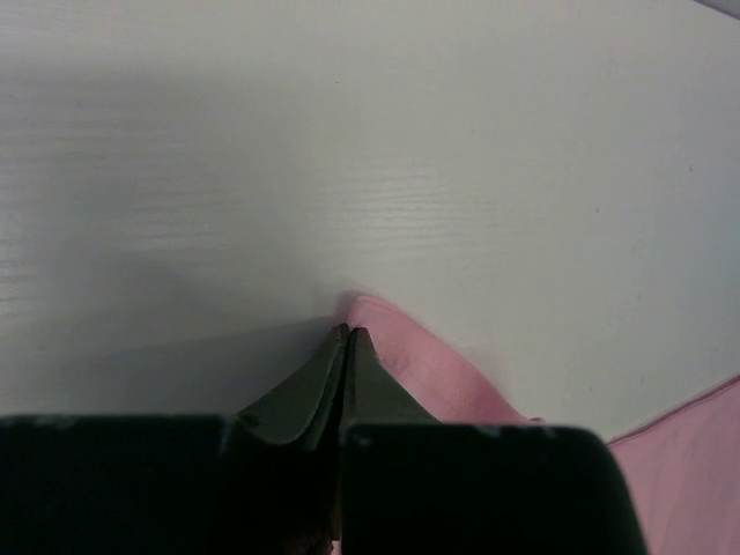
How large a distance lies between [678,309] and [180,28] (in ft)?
0.99

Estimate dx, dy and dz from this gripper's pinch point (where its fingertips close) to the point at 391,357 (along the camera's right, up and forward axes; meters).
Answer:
(0.013, -0.009, 0.012)

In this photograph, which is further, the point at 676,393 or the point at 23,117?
the point at 676,393

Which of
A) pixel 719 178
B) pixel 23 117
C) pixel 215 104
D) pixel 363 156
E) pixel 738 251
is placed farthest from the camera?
pixel 738 251

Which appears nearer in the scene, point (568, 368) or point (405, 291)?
point (405, 291)

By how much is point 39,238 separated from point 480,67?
0.497 ft

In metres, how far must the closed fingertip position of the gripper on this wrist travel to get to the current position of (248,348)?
0.03

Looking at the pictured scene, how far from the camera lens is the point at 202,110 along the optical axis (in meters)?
0.12

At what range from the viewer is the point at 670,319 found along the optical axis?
27.5 cm

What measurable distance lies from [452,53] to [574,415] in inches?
7.16

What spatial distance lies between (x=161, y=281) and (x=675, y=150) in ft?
0.90

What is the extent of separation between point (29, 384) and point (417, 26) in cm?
15.4

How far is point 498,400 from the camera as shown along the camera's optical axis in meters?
0.19

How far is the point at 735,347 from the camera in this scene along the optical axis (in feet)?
1.11

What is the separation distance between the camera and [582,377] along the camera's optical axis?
23.1 centimetres

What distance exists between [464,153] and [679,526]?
33.1 centimetres

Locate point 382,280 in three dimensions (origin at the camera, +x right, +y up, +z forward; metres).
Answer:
(0.005, 0.001, 0.157)

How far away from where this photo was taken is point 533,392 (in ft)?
0.69

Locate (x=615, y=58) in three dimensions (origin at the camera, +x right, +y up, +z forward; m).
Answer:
(0.117, 0.106, 0.212)

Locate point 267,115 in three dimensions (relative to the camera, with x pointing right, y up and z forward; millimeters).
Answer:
(-28, 48, 129)

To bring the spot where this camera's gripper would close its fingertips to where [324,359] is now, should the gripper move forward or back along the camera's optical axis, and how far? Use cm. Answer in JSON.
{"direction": "back", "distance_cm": 3.9}

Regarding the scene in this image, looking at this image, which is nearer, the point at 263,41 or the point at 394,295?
the point at 263,41

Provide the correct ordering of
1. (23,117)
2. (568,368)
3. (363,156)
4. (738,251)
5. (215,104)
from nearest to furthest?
(23,117) < (215,104) < (363,156) < (568,368) < (738,251)

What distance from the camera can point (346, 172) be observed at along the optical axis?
144 millimetres

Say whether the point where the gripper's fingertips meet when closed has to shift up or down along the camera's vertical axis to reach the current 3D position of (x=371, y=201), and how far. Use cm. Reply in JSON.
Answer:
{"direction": "up", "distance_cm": 4.4}

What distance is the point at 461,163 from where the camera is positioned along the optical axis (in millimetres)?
170

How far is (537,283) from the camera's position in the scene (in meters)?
0.20
